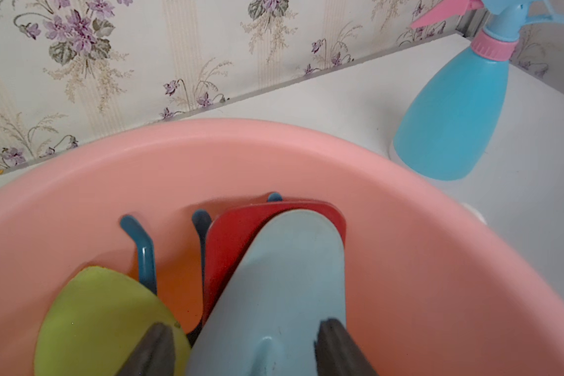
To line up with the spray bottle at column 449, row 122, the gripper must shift right.
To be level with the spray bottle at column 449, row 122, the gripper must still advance 23 cm.
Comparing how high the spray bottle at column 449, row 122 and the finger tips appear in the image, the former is higher.
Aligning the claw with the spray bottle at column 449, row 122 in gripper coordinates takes 19 cm right and 3 cm down.
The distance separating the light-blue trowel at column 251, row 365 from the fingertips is 6 cm.
